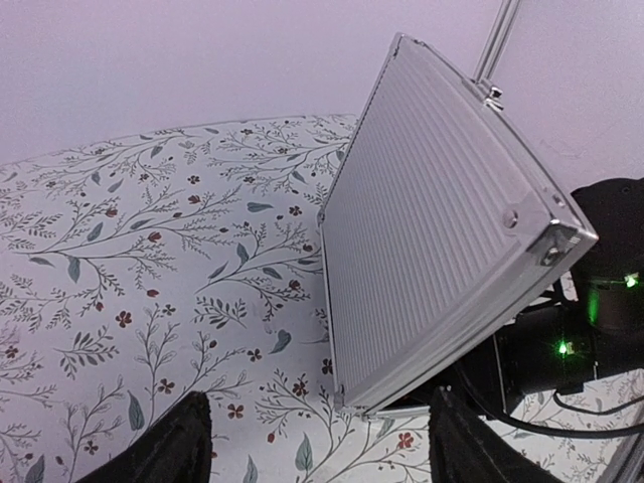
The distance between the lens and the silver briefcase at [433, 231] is 0.141 m.
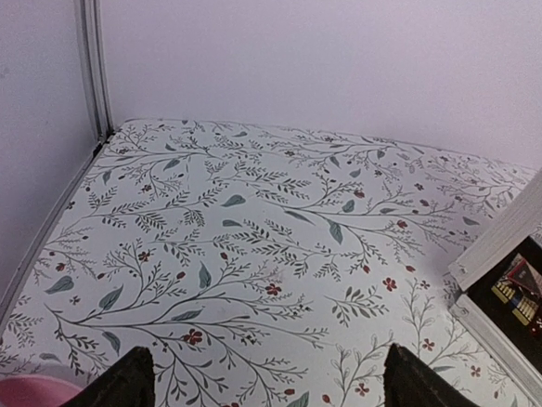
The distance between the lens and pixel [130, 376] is 0.075 m.
